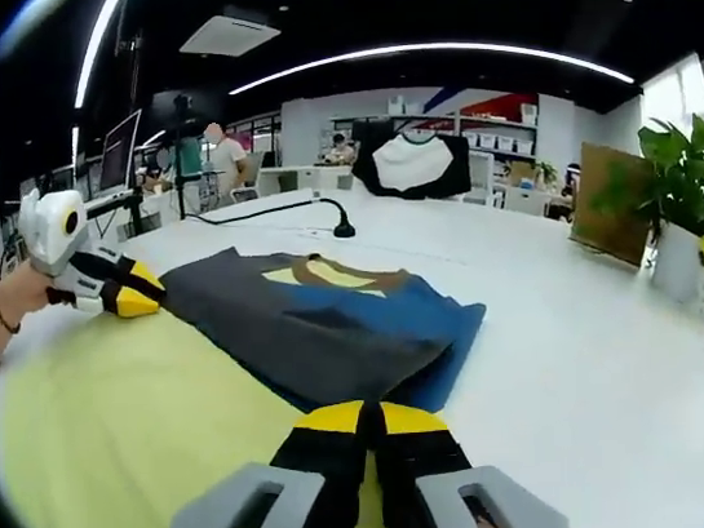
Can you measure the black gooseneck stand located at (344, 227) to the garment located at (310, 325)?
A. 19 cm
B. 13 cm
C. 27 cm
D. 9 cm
C. 27 cm
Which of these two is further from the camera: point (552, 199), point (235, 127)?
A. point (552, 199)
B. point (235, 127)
B. point (235, 127)
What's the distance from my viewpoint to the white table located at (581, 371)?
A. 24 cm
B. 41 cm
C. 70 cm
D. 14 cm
D. 14 cm
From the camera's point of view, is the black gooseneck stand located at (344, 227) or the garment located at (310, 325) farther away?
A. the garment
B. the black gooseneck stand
B. the black gooseneck stand
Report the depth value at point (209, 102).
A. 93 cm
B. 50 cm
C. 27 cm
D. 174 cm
D. 174 cm
